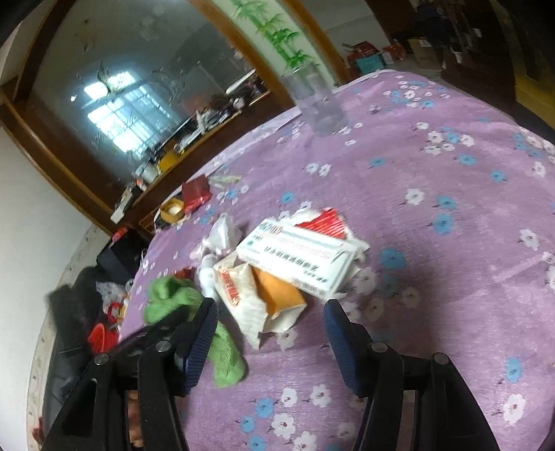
Prompt: Find the depth of pixel x=158, y=292. A rough figure will do.
Response: Approx. 9 inches

Prompt: Looking at this photo, what's the depth of pixel x=169, y=101? A rough figure will do.
Response: Approx. 34 inches

Prompt: In this picture, how far from the camera is pixel x=314, y=300? A rough figure will do.
Response: Approx. 8 inches

Prompt: Is pixel x=139, y=194 further away from the camera than pixel x=140, y=289? Yes or no?
Response: Yes

Prompt: Report the depth value at pixel x=321, y=307. A rough figure will do.
Response: Approx. 8 inches

Prompt: What's the distance to pixel x=173, y=99 from the camera position? A rough figure will do.
Response: Approx. 34 inches

